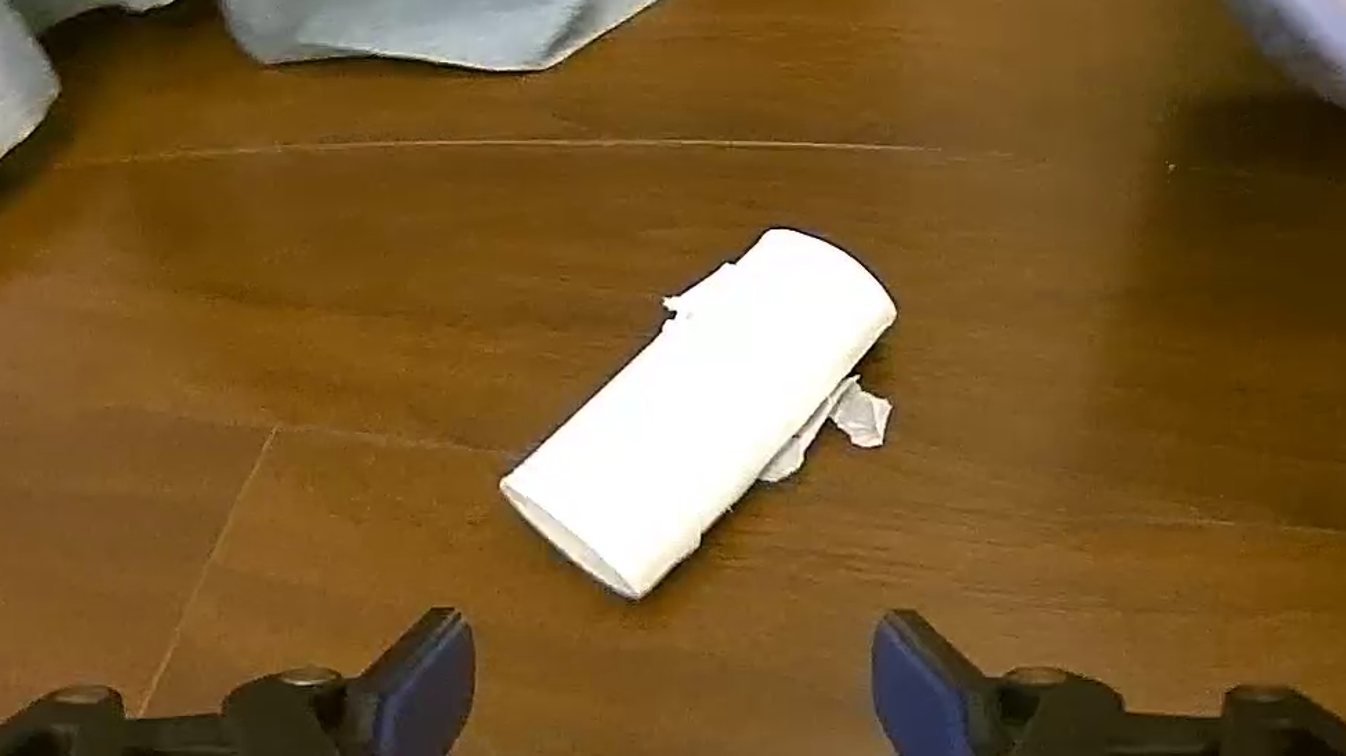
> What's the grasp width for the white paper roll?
About 44 millimeters.
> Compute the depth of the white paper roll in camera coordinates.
About 267 millimeters.
